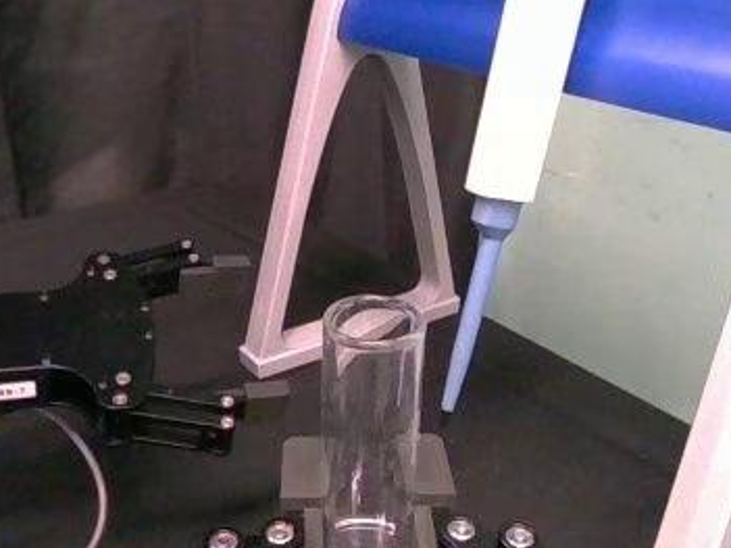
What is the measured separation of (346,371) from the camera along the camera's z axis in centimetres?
14.2

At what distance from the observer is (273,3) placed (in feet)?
2.552

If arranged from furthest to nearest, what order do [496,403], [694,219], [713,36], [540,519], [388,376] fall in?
[694,219], [496,403], [540,519], [713,36], [388,376]

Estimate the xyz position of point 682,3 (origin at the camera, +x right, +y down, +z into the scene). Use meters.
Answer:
(0.115, -0.099, 0.299)

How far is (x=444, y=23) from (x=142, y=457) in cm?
27.8

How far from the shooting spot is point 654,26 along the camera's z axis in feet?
1.007

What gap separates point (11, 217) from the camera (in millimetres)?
732

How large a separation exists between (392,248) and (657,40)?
0.648 metres

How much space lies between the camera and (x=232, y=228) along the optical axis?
738mm

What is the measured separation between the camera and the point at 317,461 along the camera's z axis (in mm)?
156

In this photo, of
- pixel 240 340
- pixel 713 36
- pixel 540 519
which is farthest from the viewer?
pixel 240 340

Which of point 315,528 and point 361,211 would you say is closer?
point 315,528

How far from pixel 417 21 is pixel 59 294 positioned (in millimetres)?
218

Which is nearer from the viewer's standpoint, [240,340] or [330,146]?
[240,340]

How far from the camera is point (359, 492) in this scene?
0.149 m

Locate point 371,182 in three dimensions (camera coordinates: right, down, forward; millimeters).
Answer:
(6, -105, 930)

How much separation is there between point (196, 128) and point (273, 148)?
0.281ft

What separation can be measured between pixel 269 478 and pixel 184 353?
13.7cm

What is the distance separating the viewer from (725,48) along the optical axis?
287 millimetres

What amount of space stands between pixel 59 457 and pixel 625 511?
296 millimetres

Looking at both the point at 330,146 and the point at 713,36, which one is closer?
the point at 713,36

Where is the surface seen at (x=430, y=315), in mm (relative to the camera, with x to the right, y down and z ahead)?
(45, 29, 601)

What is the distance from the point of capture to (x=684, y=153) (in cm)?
76.9
